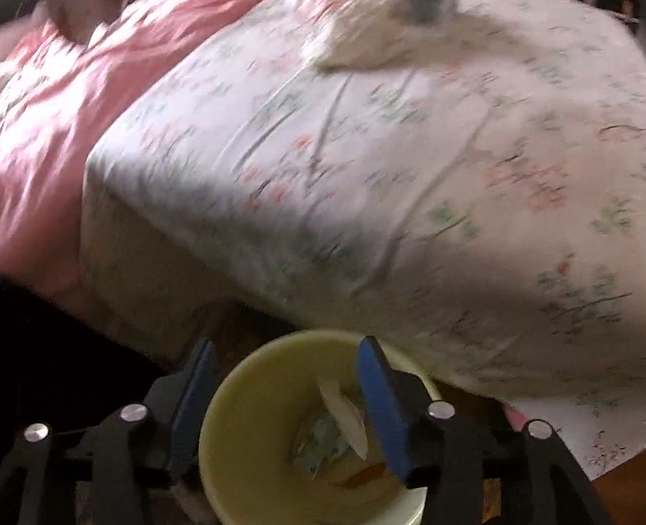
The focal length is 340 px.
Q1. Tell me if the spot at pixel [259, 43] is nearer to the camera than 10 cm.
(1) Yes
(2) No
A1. 2

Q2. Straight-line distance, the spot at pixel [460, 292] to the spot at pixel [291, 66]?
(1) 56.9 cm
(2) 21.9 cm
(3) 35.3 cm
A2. 2

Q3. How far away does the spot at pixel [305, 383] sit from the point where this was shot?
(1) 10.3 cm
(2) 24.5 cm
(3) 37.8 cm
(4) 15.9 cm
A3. 3

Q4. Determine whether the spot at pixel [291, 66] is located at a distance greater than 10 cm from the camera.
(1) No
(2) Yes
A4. 2

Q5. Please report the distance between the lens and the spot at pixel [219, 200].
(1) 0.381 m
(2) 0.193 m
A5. 2

